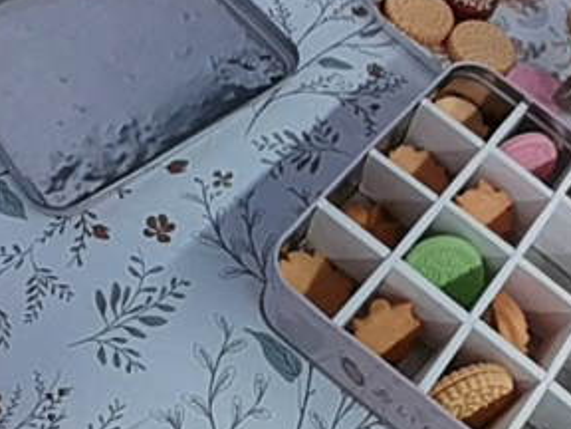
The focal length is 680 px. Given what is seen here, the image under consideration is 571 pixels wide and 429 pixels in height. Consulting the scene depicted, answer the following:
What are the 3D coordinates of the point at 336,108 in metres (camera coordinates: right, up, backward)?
(0.030, 0.064, -0.406)

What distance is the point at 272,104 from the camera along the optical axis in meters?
0.402

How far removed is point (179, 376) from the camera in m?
0.318

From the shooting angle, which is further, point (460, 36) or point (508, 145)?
point (460, 36)

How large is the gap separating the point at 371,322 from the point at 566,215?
12.6 cm

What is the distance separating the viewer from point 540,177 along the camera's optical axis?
364mm

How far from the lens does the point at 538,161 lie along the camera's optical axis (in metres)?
0.361

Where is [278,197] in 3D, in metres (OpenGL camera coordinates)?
(-0.004, 0.009, -0.372)

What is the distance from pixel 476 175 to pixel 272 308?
13.2 cm

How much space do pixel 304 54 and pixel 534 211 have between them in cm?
17.6

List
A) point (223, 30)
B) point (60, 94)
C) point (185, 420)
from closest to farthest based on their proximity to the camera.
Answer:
point (185, 420) < point (60, 94) < point (223, 30)

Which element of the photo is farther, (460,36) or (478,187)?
(460,36)

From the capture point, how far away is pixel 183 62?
1.325 ft

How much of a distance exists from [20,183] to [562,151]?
30.3 centimetres

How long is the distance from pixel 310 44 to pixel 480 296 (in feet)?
0.651

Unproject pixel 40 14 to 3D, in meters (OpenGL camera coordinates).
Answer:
(-0.161, 0.129, -0.411)

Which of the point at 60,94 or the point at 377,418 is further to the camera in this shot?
the point at 60,94

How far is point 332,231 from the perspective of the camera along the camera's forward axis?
31.8cm

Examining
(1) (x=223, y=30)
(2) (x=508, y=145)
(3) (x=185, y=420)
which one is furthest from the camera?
(1) (x=223, y=30)

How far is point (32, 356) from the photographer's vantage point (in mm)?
313

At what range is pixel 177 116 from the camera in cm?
38.7

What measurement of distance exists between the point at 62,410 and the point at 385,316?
0.524 ft

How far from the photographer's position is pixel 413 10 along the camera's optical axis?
43.7 cm
